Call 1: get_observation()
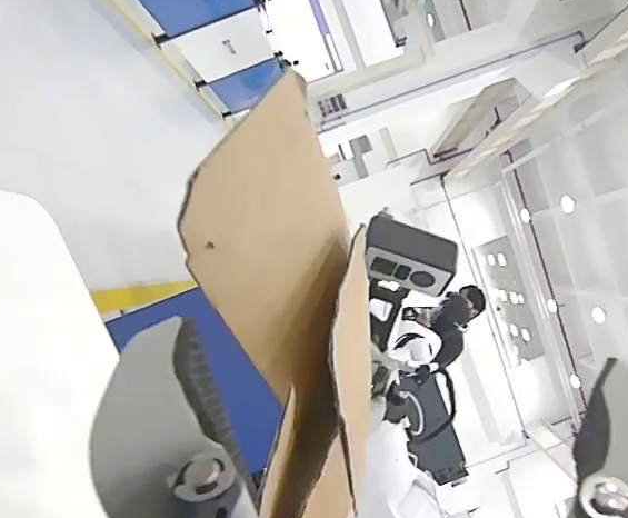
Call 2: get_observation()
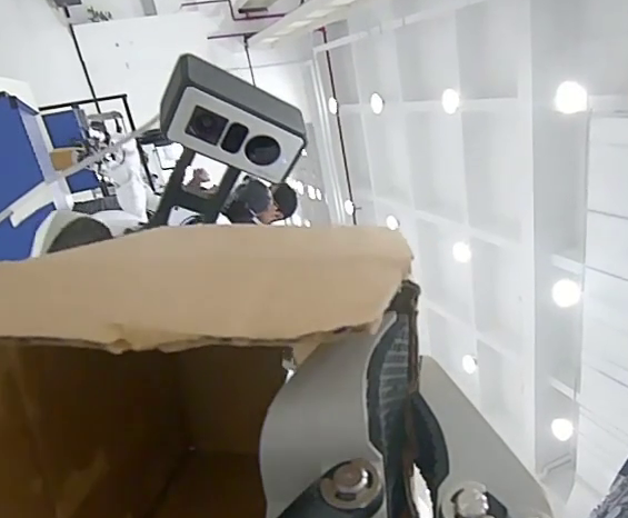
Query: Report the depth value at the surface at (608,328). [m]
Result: 3.97
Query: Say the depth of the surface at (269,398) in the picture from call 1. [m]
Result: 1.71
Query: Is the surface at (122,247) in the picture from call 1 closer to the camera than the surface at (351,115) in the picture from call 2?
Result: Yep
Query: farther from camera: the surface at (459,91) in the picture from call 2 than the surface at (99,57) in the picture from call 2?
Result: Nope
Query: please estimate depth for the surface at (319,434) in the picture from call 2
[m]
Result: 0.09
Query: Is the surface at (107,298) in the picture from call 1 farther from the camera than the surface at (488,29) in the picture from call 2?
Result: Nope
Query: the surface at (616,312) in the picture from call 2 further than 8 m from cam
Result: Nope
